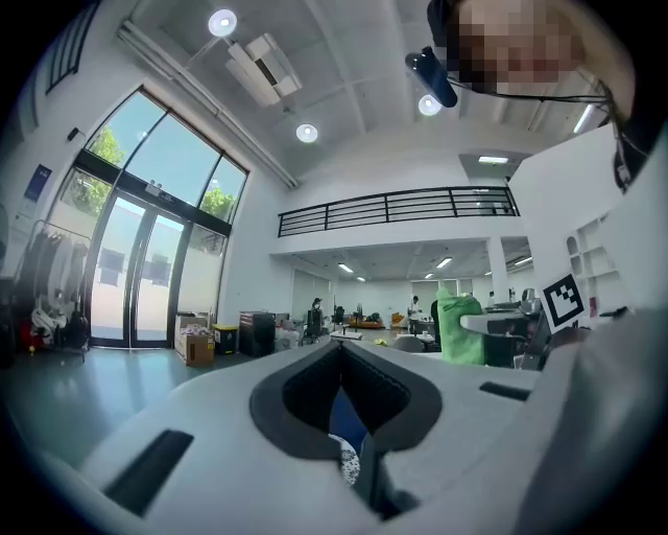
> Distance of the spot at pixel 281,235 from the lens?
14.1 feet
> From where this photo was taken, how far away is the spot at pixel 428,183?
10.4 feet
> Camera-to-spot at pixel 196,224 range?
8.3 feet
